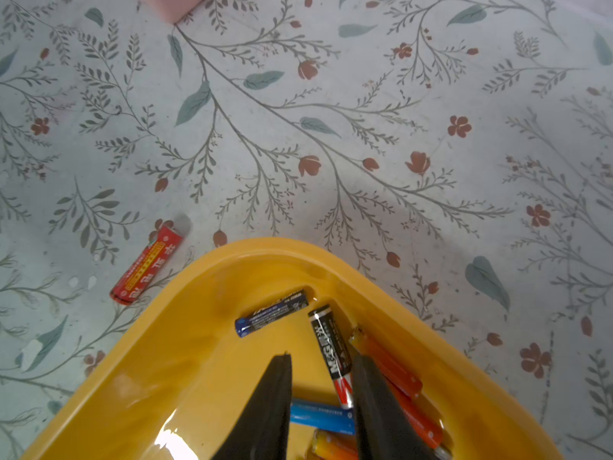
**Question:** Which way is the batteries @ [391, 367] from the fingertips, left or right, and how far?
**Answer:** Right 37 mm

**Question:** Which way is the storage box @ [179, 357] from the fingertips, left or right, and how far?
**Answer:** Left 72 mm

